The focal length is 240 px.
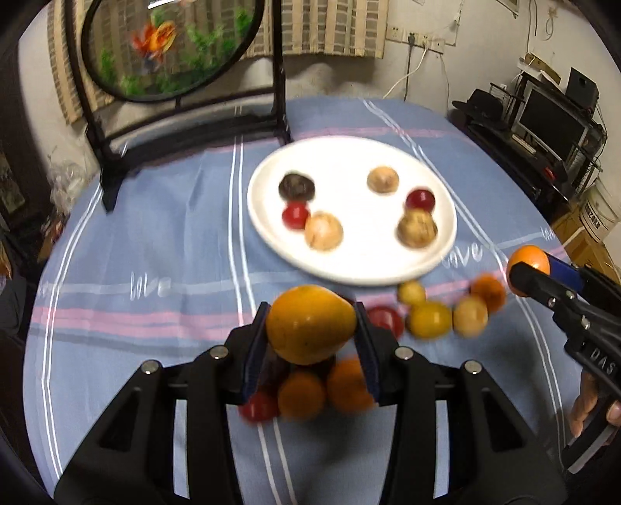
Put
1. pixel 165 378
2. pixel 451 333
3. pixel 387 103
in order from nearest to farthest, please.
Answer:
pixel 165 378, pixel 451 333, pixel 387 103

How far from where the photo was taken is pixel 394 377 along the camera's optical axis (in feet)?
0.22

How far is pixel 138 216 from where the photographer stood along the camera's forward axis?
0.28 metres

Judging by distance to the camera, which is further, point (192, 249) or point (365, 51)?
point (365, 51)

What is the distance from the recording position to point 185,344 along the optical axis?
0.602 feet

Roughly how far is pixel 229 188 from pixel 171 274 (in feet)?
0.48

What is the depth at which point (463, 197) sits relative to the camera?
12.04 inches

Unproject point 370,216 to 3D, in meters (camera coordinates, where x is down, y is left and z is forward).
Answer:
(-0.036, -0.073, 0.284)

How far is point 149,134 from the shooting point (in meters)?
0.44

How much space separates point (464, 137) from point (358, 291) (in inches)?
19.23

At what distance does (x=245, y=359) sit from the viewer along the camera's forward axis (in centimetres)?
7.5

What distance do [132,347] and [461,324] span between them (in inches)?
12.83

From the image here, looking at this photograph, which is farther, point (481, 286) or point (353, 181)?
point (353, 181)

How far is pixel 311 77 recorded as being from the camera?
0.85 meters

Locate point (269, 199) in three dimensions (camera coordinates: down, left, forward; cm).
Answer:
(-5.7, 4.9, 28.4)

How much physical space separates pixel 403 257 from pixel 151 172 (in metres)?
0.43

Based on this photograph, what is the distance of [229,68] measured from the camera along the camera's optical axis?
27.7cm
